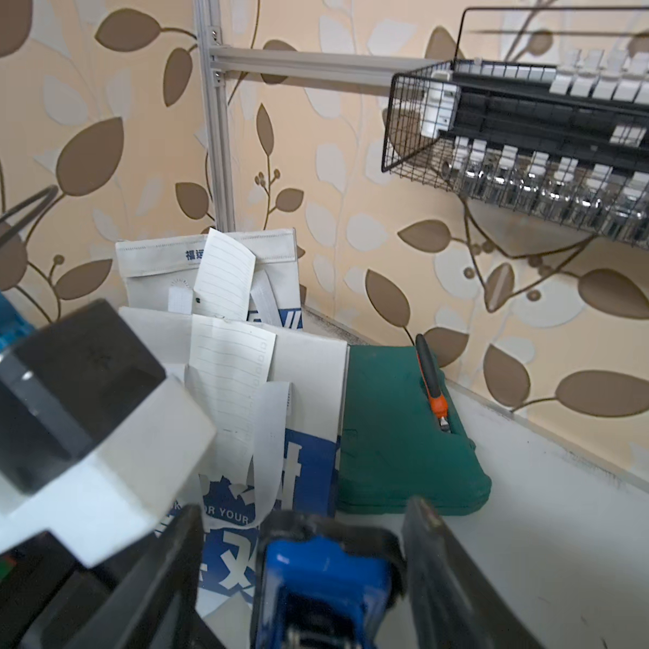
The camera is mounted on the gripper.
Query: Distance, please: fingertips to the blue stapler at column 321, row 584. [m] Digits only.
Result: 0.020
